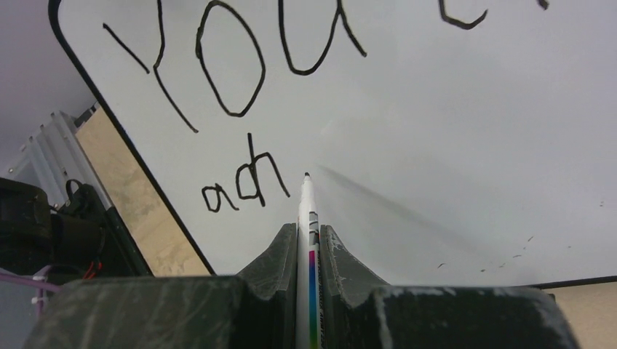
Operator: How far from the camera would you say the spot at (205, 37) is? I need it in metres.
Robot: The distance between the lens and the spot at (205, 37) is 0.185 metres.
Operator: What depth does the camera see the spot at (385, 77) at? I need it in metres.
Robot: The z-distance from the camera to the spot at (385, 77) is 0.183 metres.
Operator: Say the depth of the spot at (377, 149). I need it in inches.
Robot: Measured from the camera, the spot at (377, 149) is 8.1 inches away.
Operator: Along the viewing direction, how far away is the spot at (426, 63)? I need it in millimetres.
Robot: In this image, the depth of the spot at (426, 63) is roughly 176 millimetres.
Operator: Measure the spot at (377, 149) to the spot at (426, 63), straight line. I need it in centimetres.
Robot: The spot at (426, 63) lies at a distance from the spot at (377, 149) of about 5.9 centimetres.
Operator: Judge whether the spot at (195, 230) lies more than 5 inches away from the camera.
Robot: Yep
